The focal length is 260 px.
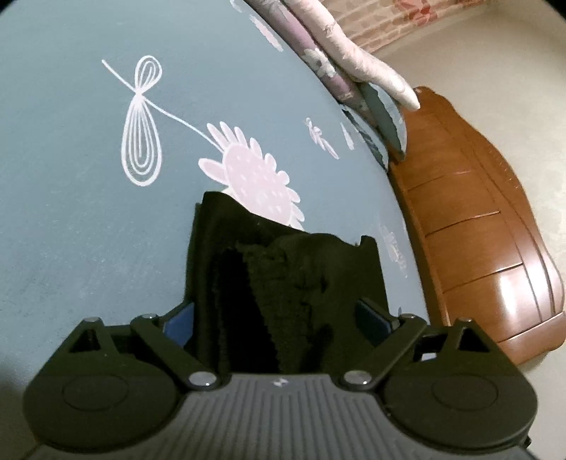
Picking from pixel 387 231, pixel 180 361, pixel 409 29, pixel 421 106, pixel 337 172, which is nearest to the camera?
pixel 180 361

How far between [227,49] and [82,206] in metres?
0.362

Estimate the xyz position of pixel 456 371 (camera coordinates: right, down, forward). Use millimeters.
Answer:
(50, 38, 53)

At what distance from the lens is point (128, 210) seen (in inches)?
5.29

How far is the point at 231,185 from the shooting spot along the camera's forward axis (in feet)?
0.731

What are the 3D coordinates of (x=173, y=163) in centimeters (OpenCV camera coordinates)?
(-7.7, -5.2, 17.5)

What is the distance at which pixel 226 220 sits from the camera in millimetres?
173

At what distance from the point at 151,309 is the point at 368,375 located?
0.114 metres

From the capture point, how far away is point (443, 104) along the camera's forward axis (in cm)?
130.9

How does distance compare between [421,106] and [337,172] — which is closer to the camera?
[337,172]

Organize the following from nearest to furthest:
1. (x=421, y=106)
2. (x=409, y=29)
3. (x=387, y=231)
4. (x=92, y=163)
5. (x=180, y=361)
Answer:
(x=180, y=361), (x=92, y=163), (x=387, y=231), (x=421, y=106), (x=409, y=29)

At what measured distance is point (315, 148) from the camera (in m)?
0.456

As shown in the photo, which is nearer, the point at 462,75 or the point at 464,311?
the point at 464,311

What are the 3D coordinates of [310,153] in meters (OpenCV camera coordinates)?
(0.054, -0.139, 0.425)

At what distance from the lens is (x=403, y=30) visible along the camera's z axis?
1666mm

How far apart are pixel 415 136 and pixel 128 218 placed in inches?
60.11

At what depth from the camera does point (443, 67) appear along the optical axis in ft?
4.977

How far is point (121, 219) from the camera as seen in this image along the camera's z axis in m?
0.129

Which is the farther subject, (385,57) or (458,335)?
(385,57)

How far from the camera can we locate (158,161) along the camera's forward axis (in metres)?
0.164

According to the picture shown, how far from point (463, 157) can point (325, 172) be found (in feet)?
3.642

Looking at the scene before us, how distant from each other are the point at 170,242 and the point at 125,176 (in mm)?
51

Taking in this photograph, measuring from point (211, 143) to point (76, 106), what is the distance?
0.126 metres
